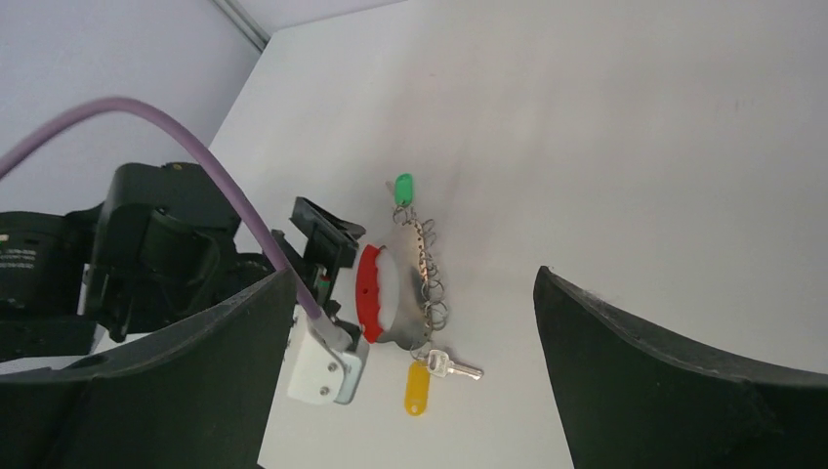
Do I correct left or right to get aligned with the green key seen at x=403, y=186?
Left
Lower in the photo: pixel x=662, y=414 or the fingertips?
Pixel x=662, y=414
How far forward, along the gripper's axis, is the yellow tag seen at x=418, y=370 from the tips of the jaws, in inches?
3 inches
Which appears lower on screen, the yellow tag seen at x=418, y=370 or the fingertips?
The yellow tag seen at x=418, y=370
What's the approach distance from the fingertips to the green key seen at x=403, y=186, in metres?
0.29 metres
